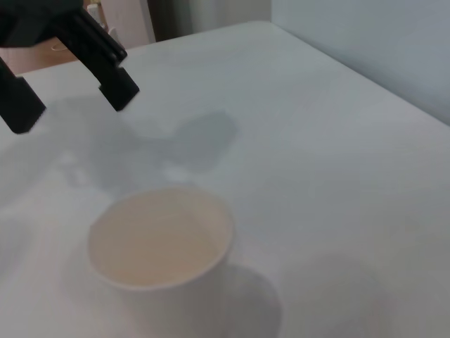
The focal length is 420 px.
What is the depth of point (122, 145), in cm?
44.1
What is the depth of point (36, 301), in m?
0.29
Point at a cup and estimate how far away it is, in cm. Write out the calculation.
Location: (177, 302)
Opposite edges: (91, 263), (226, 263)
Size in the image = 226 − 91 = 135 px
Real size ≈ 6.5 cm
Depth = focal length × real size / size in the image = 420 × 6.5 / 135 = 20.2 cm
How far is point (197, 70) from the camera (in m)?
0.58
